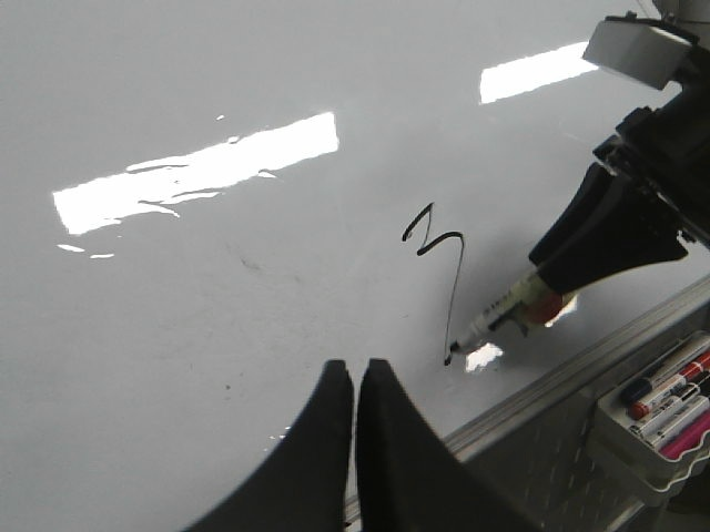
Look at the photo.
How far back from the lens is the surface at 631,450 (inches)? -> 20.8
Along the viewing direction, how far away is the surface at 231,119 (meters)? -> 0.346
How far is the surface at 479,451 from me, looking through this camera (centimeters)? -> 32.7
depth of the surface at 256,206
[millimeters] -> 333
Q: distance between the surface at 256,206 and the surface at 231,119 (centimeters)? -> 6.0
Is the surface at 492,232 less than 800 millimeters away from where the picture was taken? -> Yes.
